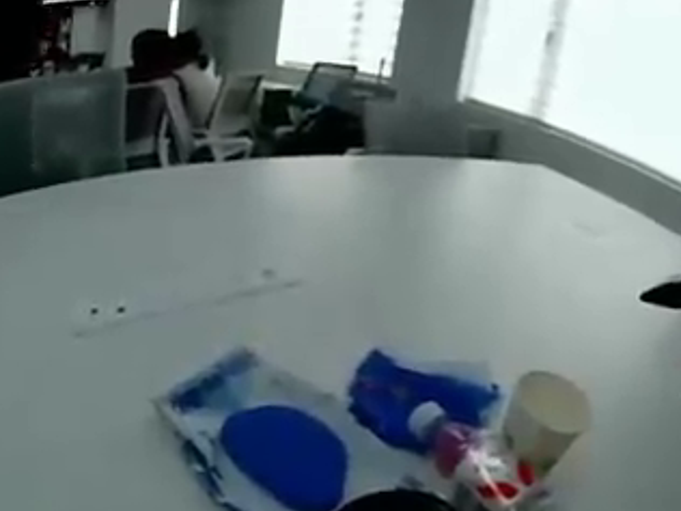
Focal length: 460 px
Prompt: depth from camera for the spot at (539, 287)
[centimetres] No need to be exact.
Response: 66

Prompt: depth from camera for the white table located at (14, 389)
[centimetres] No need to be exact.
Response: 35

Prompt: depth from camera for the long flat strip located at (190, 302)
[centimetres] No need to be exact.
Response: 52

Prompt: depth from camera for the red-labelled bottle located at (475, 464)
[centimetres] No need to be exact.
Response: 29

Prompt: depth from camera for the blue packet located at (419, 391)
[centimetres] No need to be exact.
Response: 39

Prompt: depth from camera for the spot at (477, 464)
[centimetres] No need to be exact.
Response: 29

